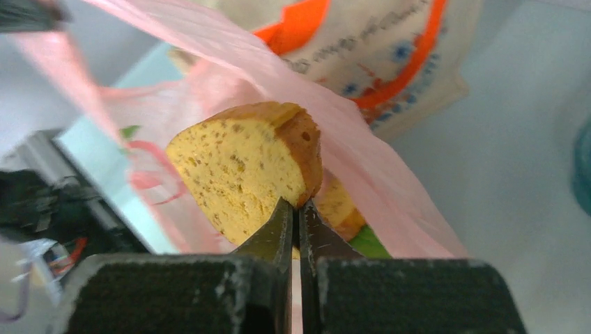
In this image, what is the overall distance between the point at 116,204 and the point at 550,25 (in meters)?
0.78

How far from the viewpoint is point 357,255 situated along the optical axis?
3.09 inches

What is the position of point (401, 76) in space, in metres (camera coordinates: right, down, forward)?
(0.122, -0.108, 0.352)

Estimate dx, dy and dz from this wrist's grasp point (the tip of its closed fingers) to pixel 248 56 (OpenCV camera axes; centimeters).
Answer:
(-2.8, -8.2, 2.2)

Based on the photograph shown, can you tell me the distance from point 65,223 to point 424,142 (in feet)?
1.82

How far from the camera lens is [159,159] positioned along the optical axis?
234mm

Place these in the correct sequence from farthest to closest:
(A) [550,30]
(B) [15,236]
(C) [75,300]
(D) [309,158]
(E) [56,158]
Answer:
1. (E) [56,158]
2. (A) [550,30]
3. (B) [15,236]
4. (D) [309,158]
5. (C) [75,300]

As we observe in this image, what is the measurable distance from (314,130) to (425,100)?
1.235ft

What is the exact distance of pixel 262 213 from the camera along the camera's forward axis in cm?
14.4

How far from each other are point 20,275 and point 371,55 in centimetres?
64.5

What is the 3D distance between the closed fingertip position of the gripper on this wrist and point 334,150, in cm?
4.1

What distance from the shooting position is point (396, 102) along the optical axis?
42.1 cm

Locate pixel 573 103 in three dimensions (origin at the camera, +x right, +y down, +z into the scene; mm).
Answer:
(377, -89, 407)

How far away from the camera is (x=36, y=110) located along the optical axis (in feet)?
2.11

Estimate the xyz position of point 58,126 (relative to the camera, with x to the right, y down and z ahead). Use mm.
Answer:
(-550, -95, 683)

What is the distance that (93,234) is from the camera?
0.49 meters

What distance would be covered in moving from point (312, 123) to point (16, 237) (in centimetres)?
48.8

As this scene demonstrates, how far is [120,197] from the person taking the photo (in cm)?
52.9

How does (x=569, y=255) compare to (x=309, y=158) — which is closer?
(x=309, y=158)

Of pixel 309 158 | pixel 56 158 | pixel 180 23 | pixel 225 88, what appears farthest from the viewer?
pixel 56 158

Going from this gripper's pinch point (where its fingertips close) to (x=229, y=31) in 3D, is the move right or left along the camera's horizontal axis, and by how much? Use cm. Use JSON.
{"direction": "left", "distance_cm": 3.8}

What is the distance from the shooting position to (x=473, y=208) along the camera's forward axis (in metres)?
0.38

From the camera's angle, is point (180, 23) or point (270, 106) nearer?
point (270, 106)

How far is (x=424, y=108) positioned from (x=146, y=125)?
0.38 m

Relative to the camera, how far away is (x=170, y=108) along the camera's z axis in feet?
0.80

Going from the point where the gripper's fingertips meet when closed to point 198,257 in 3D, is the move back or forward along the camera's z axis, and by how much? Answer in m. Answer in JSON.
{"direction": "back", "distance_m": 0.114}
